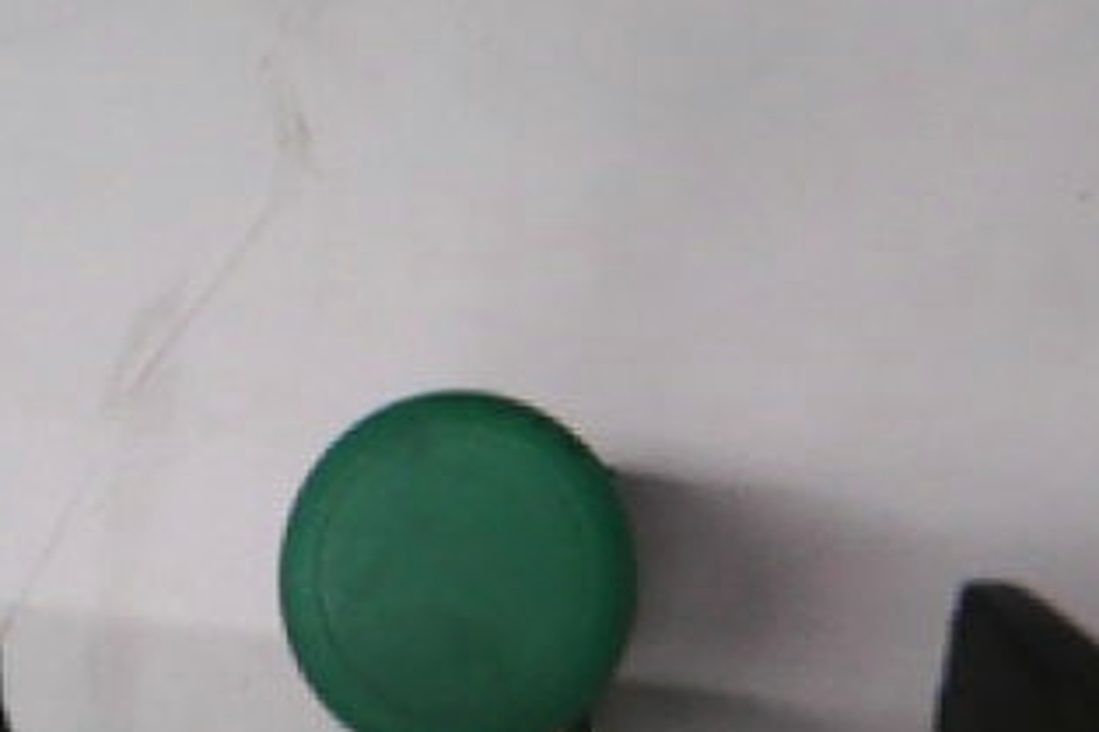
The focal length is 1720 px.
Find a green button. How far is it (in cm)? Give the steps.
Position in the image: (456, 551)
Opposite edges: (281, 577), (631, 577)
Apparent size = 631 - 281 = 350 px
Physical size ≈ 3.8 cm
Depth = focal length × physical size / apparent size = 1720 × 3.8 / 350 = 18.7 cm
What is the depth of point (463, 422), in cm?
19.0
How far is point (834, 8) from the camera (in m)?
0.277
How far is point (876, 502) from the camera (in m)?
0.258
